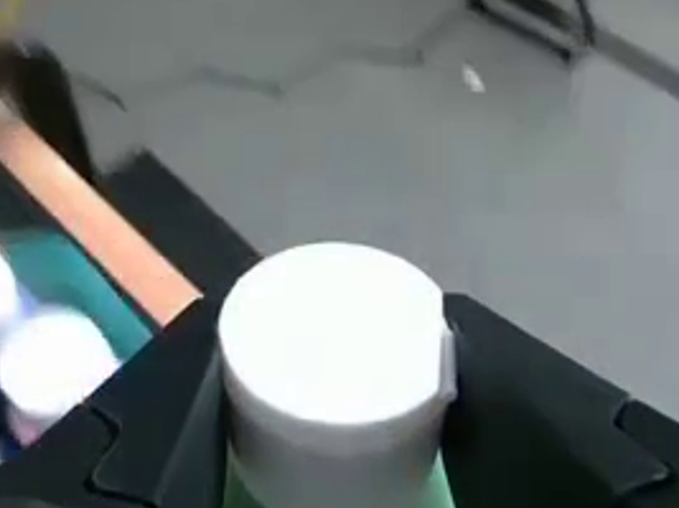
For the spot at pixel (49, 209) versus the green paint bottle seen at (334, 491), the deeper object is the spot at pixel (49, 209).
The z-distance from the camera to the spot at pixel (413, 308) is 9.6 cm.
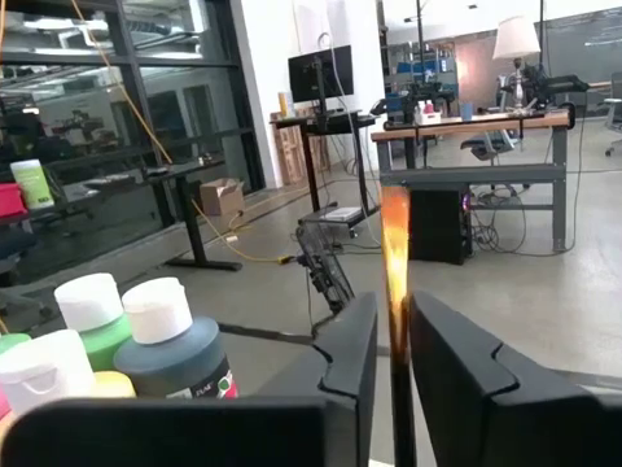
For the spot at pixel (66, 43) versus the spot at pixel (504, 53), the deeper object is the spot at pixel (66, 43).
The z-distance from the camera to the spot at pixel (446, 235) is 254.8 cm.
